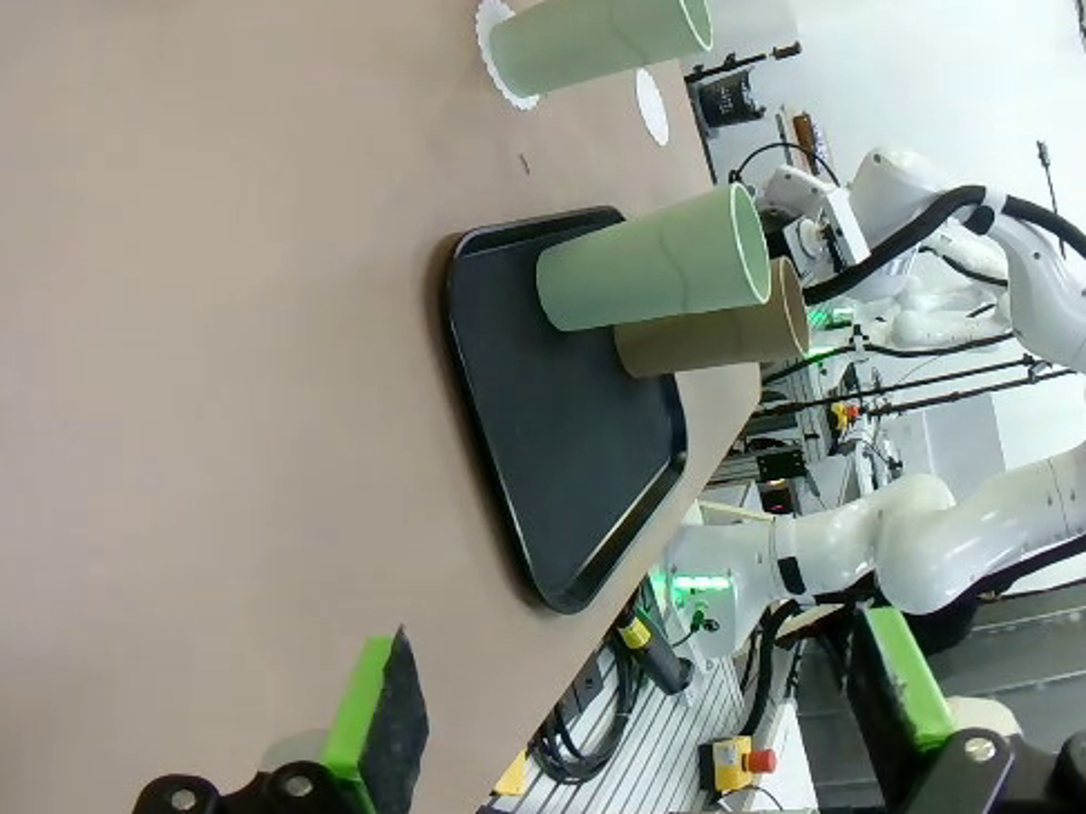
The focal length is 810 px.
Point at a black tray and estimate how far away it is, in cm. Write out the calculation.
Location: (582, 443)
Edges: (515, 223), (622, 555)
Size in pixels = sqrt((622 - 515)**2 + (555 - 223)**2) = 349 px
Physical size ~ 26.5 cm
Depth = focal length * physical size / size in pixels = 810 * 26.5 / 349 = 61.5 cm
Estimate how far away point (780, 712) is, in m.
1.264
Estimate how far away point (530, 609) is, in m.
0.501
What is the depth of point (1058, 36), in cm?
302.0
